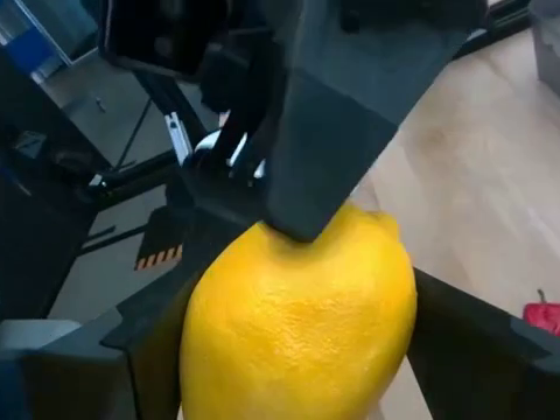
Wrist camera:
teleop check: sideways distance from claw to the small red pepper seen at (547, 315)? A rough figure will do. 17 centimetres to the right
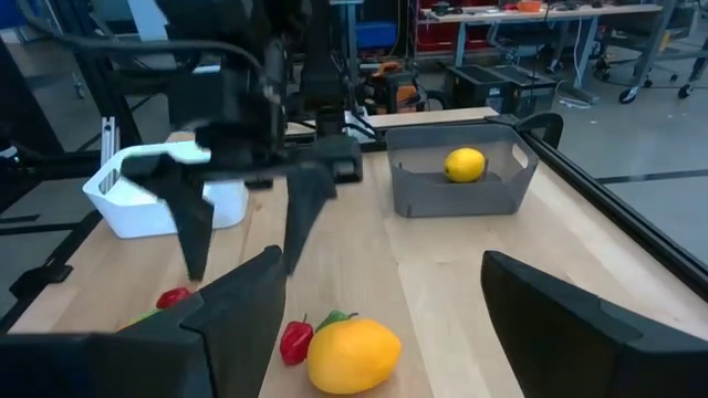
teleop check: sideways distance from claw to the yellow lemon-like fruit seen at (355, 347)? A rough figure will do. 1 centimetre to the left
